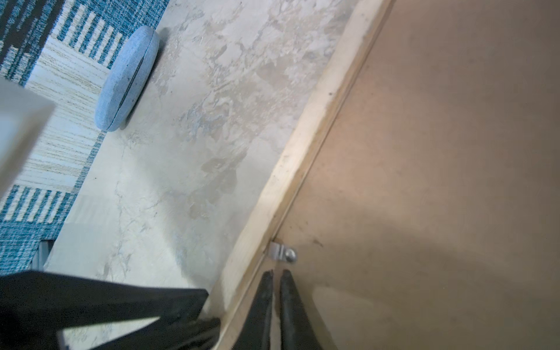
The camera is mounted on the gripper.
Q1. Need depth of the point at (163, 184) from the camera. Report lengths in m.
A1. 0.207

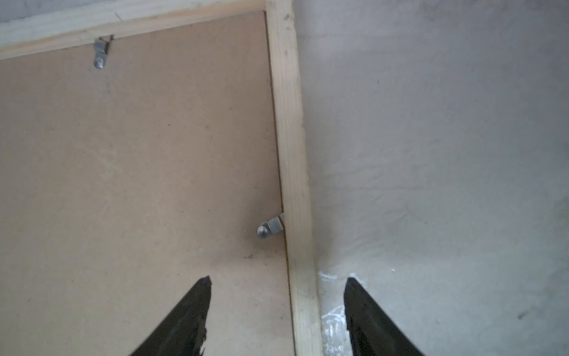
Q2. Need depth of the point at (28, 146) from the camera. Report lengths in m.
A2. 0.140

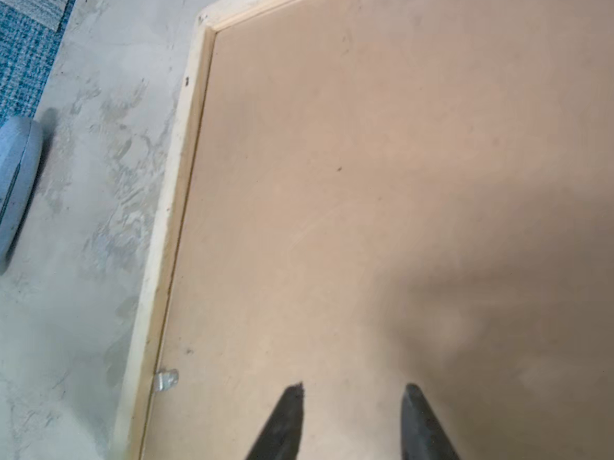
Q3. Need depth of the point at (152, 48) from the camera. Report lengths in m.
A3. 0.307

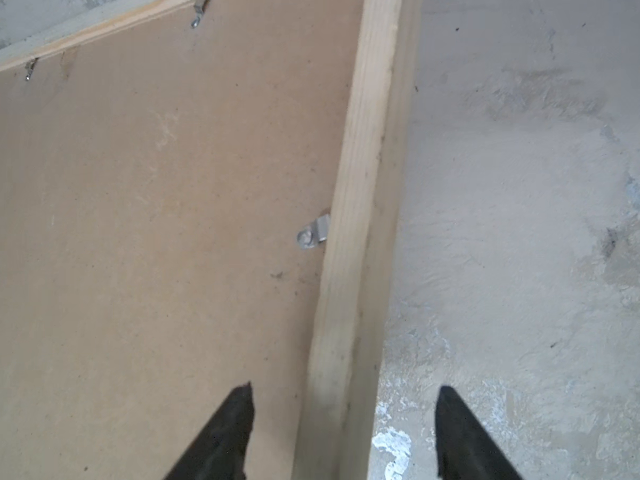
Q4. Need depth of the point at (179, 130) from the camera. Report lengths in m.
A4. 0.174

